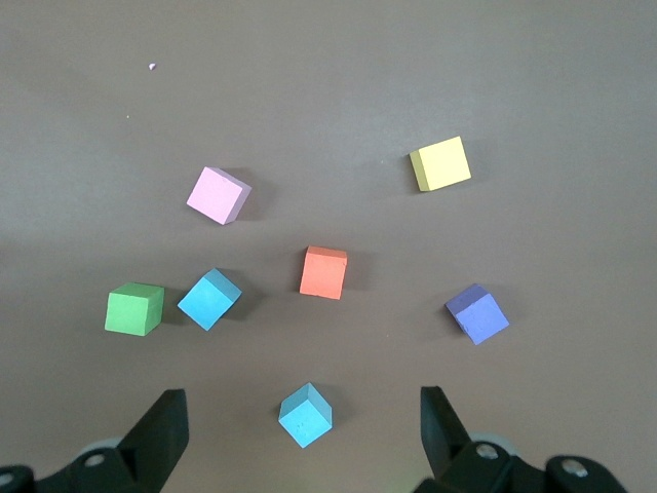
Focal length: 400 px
Tell me the gap between the fingertips and the orange block at (324, 266). Answer in inches.
15.9
Estimate the vertical offset, in the tool frame, from the end-effector axis to the pink block at (220, 194). Answer in inches.
up 3.5
To get my fingers lined up with the pink block at (220, 194), which way and how far do I move sideways? Answer in inches.
left 5.5
What's the remaining forward stroke to the pink block at (220, 194)? Answer in inches.
15.8
